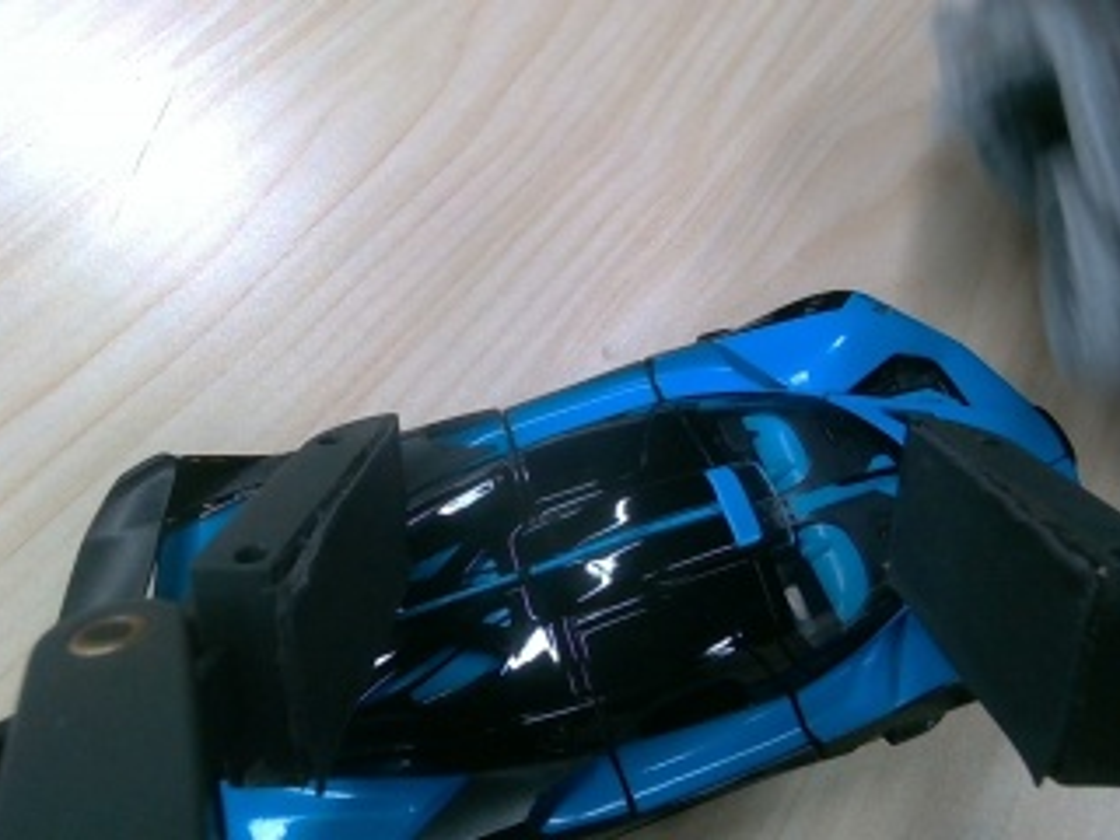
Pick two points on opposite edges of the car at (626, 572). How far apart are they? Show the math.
Actual size ≈ 5.2 cm
Opposite edges: (566, 389), (701, 798)
Apparent size = √((701 − 566)² + (798 − 389)²) = 431 px
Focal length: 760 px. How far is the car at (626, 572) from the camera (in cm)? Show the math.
Distance = focal length × actual size ÷ apparent size = 760 × 5.2 ÷ 431 = 9.2 cm
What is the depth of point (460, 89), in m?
0.190
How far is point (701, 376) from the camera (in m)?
0.104
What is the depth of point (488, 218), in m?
0.171
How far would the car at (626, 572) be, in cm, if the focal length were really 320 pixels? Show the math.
Distance = focal length × actual size ÷ apparent size = 320 × 5.2 ÷ 431 = 3.9 cm
